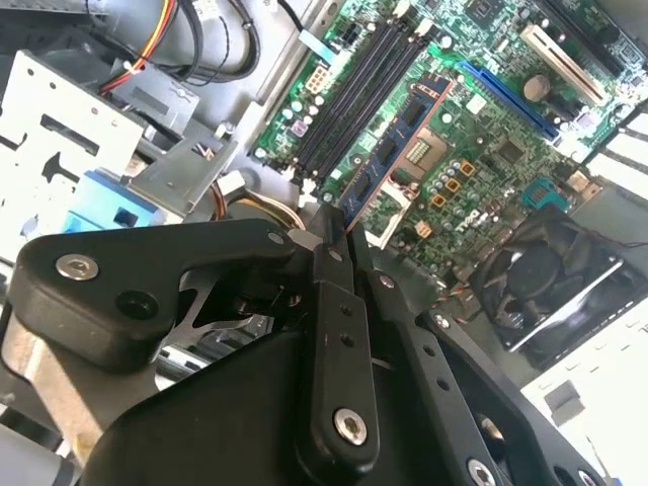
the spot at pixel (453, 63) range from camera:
0.32 meters
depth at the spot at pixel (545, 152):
0.35 meters
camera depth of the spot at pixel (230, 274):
0.10 meters
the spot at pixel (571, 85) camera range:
0.32 meters
